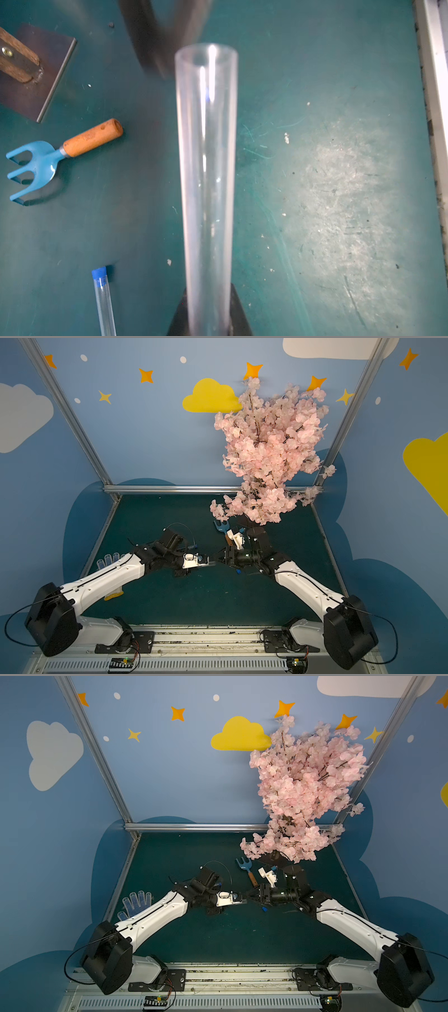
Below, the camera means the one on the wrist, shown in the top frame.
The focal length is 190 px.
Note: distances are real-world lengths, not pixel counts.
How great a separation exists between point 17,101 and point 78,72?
0.114 metres

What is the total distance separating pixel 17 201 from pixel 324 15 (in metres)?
0.467

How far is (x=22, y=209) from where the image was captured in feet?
0.821

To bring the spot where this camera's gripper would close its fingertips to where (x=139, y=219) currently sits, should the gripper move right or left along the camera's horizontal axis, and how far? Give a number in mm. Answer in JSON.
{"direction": "left", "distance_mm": 98}

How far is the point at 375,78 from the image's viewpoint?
0.218 metres

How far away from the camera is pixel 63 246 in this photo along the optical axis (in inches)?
9.07

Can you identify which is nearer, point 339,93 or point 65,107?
point 339,93

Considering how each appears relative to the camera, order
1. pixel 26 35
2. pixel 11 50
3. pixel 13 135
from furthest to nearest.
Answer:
pixel 26 35
pixel 13 135
pixel 11 50

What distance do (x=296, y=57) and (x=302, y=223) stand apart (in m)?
0.176

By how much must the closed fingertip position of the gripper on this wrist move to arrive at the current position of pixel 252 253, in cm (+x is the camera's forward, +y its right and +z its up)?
(10.8, 3.9, -2.9)

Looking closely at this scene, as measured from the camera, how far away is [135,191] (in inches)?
9.07

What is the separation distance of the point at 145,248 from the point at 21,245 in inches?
7.94

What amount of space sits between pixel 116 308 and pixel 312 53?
363 millimetres

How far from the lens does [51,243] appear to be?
234mm

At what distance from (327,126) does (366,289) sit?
15.2 cm

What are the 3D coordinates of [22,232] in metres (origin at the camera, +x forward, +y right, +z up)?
(0.243, -0.297, -0.087)

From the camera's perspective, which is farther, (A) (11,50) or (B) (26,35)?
(B) (26,35)

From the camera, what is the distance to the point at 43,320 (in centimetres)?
21.5

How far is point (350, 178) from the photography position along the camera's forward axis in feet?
0.662

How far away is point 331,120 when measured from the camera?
21.6 cm

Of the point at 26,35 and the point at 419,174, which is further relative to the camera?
the point at 26,35

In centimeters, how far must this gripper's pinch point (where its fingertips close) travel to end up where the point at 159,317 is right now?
16.1

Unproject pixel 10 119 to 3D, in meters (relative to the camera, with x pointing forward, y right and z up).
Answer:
(0.283, -0.352, 0.075)

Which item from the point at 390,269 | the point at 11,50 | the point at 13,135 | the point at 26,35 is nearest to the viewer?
the point at 390,269

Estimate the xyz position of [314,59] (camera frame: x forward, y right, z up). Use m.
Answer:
(0.231, 0.100, 0.113)

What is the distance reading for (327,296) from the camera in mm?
183

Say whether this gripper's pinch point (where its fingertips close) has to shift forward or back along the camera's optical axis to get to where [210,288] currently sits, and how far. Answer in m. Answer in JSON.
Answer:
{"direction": "back", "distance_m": 0.038}
